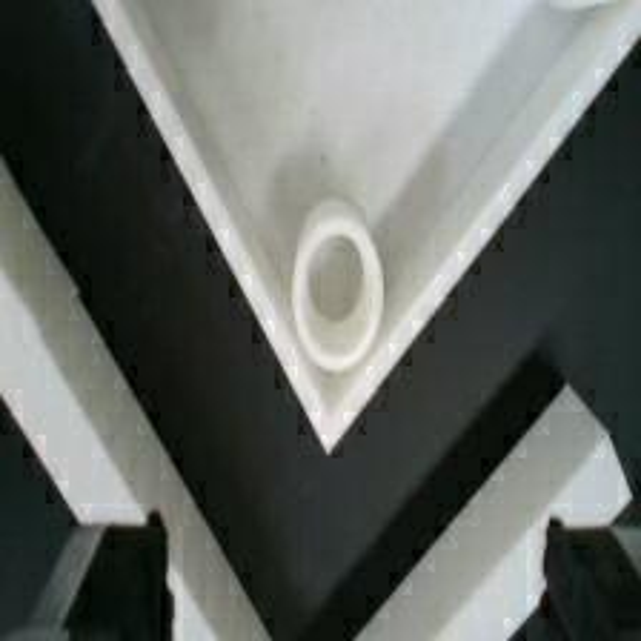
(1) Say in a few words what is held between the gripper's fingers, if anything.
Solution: Nothing is held
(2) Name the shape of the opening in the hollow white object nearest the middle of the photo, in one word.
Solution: Oval
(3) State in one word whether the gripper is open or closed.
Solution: Open
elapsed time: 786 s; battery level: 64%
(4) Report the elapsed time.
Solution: The elapsed time is 786 s.
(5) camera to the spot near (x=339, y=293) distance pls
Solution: 7.5 inches.
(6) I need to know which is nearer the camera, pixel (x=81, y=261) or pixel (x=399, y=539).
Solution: Pixel (x=81, y=261).
